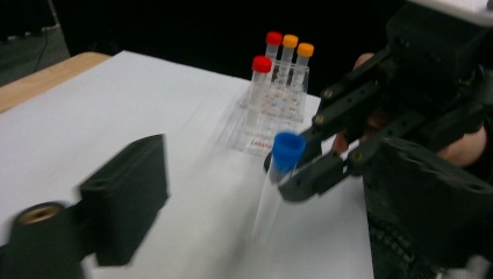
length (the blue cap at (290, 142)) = 0.02m
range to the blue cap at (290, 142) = 0.15m
